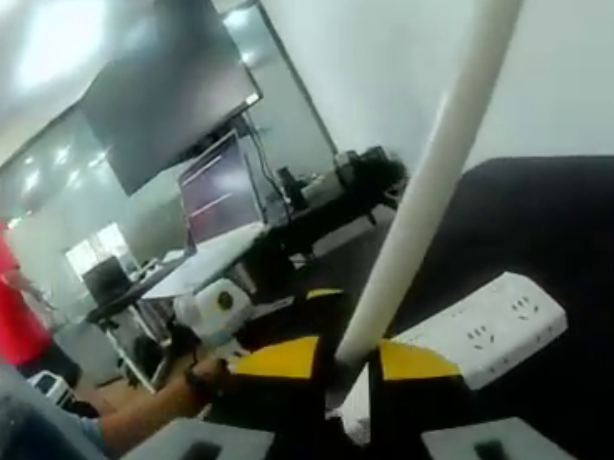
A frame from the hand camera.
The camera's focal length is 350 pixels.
So how far away from us is pixel (386, 117) in this picture? Answer: Looks like 152 cm.
How much depth separates pixel (528, 72) from pixel (74, 237)? Answer: Something like 264 cm.
Depth estimate for pixel (534, 44), please. Answer: Approximately 50 cm.
Say the depth of pixel (544, 12). Answer: Maybe 43 cm.
